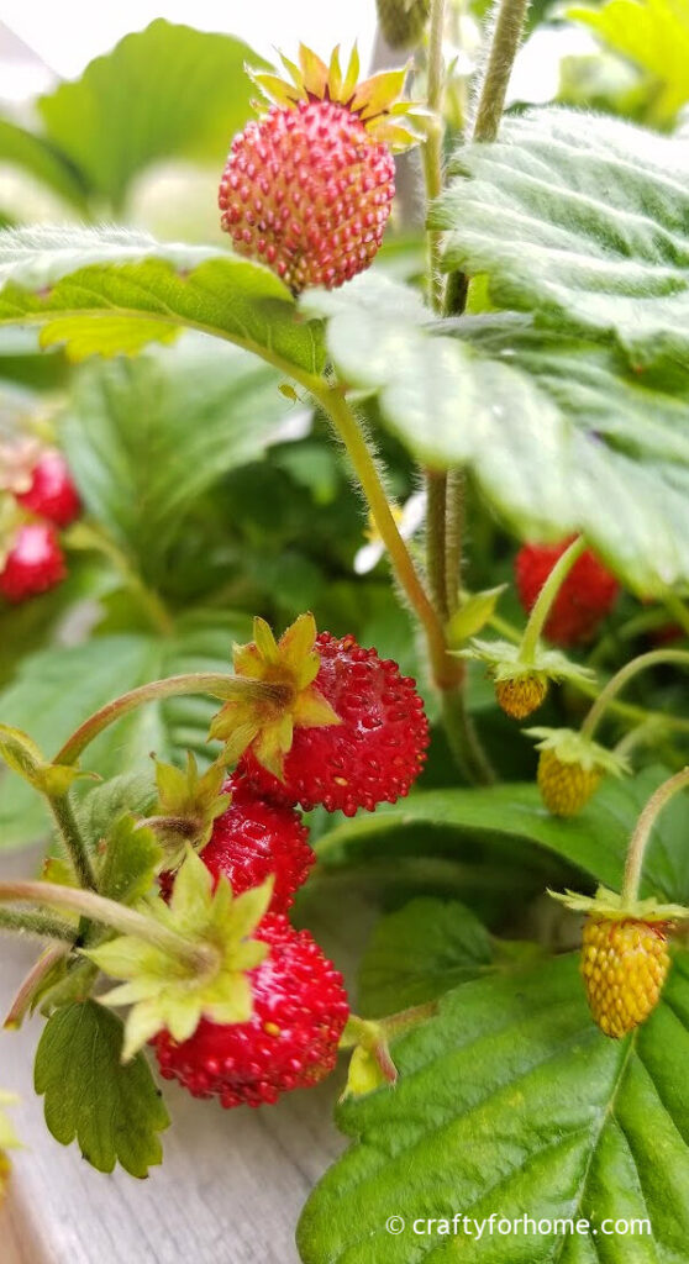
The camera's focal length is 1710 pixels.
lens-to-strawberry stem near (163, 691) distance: 5.1 inches
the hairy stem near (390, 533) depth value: 5.6 inches
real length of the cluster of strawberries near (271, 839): 1.5 inches
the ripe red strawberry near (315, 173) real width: 0.5 inches
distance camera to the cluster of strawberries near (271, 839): 5.3 inches
